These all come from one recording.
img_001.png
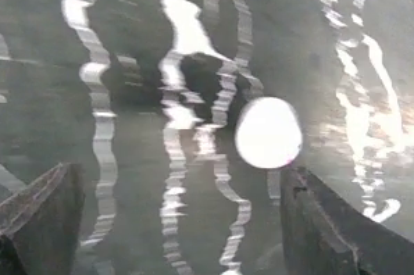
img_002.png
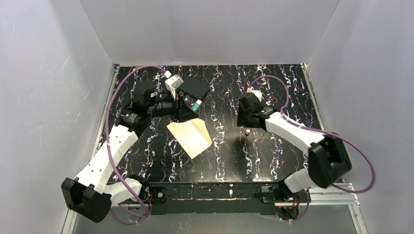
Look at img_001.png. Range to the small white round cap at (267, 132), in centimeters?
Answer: 20.4 cm.
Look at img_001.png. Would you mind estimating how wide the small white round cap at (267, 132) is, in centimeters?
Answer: 2.3 cm.
